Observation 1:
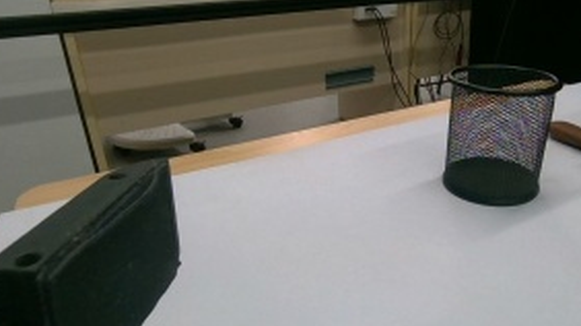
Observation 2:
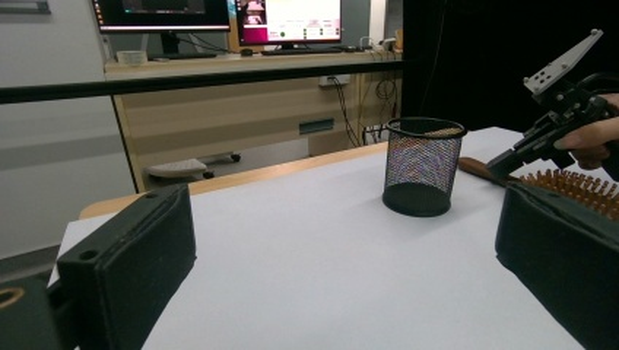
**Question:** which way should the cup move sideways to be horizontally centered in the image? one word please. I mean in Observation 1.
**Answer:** left

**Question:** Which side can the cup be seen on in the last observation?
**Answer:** right

